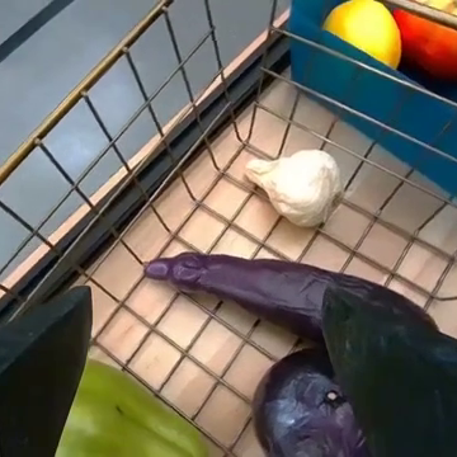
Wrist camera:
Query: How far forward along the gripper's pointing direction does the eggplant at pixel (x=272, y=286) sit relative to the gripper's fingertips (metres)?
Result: 0.101
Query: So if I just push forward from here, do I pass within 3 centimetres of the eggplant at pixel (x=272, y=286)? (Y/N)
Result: N
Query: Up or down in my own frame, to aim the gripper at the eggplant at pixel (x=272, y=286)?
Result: down
